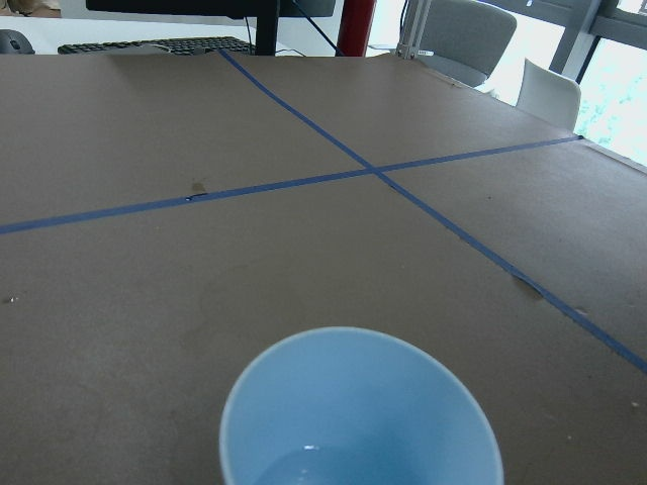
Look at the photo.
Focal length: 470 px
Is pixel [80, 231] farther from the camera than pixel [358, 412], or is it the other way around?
Pixel [80, 231]

